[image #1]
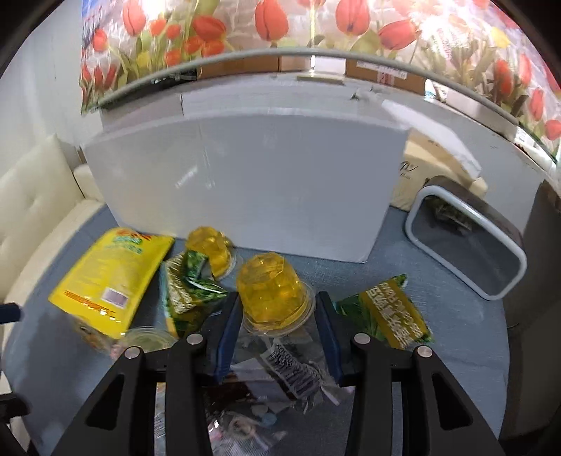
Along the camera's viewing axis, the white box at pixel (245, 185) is 14.3 centimetres out.
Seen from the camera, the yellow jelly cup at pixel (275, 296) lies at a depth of 10.3 centimetres.
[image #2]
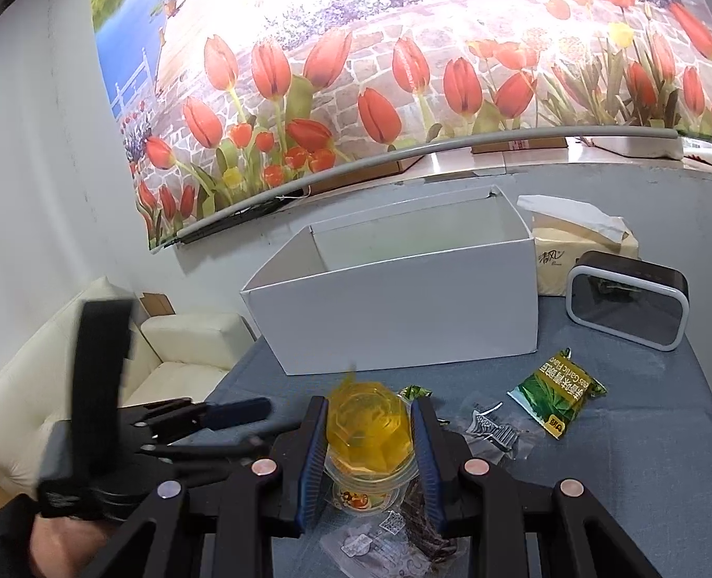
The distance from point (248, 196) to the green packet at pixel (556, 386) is 62.9 centimetres.
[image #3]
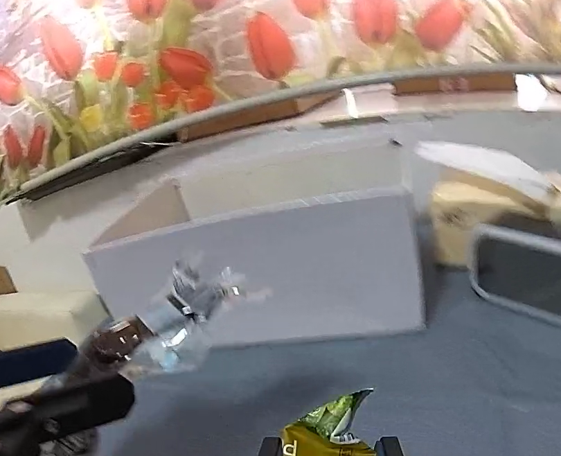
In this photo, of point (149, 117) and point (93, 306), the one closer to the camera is point (149, 117).
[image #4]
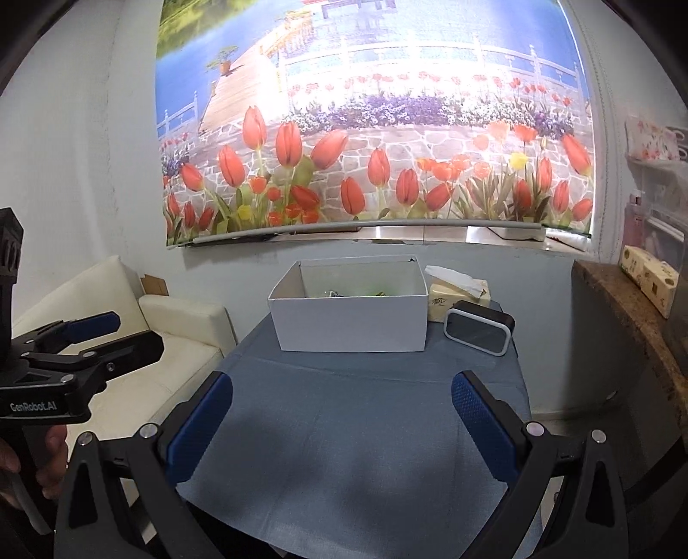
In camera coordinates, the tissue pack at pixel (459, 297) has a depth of 50.1 centimetres.
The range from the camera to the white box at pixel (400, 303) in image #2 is 28.1 centimetres.
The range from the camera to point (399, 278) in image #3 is 30.6 centimetres.
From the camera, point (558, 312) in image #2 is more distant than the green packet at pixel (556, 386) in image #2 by 9.8 centimetres.
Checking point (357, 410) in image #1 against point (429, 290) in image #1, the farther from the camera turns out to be point (429, 290) in image #1.
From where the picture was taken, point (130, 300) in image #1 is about 12.7 centimetres away.
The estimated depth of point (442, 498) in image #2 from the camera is 6.2 centimetres.
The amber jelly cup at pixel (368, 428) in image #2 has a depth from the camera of 10.4 centimetres.
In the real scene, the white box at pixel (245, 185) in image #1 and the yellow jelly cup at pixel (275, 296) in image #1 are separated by 7.9 centimetres, point to point.
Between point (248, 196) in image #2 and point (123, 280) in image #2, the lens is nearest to point (248, 196) in image #2.
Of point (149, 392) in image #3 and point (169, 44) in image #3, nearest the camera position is point (149, 392) in image #3.
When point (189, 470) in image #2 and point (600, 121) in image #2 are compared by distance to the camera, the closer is point (189, 470) in image #2.
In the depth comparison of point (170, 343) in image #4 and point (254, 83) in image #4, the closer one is point (254, 83) in image #4.
